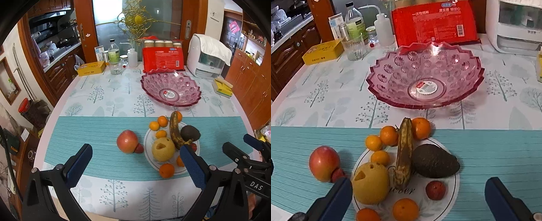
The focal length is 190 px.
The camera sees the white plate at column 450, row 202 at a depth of 0.272 m.
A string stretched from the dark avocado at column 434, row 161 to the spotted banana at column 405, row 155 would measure 0.058 m.
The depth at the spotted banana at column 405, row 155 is 0.315 m.
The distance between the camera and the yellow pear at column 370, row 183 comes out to 0.265 m.
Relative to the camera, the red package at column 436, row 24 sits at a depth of 0.560 m.
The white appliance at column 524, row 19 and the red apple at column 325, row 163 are 0.663 m apart.
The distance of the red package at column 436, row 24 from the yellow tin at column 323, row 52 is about 0.465 m.
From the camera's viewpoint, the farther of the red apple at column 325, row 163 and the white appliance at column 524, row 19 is the white appliance.
